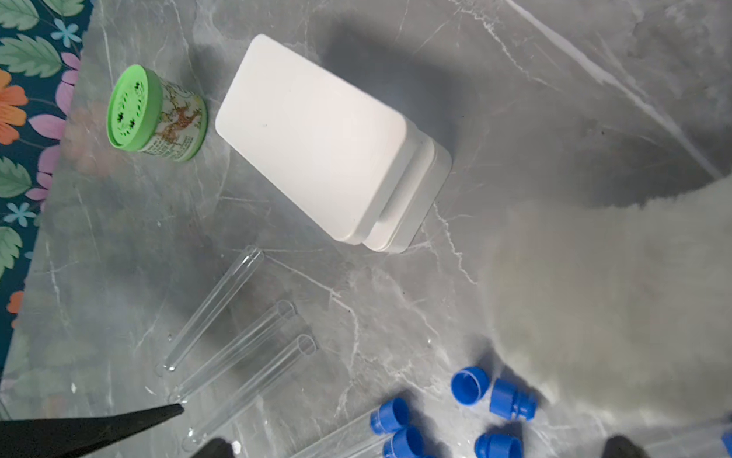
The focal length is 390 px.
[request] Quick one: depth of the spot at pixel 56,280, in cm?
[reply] 53.0 cm
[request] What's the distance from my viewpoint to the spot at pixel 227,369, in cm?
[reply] 31.4 cm
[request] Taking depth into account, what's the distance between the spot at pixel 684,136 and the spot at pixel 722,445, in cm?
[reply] 11.8 cm
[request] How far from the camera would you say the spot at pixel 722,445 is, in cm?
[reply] 13.7 cm
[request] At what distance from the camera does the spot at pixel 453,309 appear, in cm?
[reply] 21.1 cm
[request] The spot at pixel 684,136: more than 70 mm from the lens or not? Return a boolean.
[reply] True
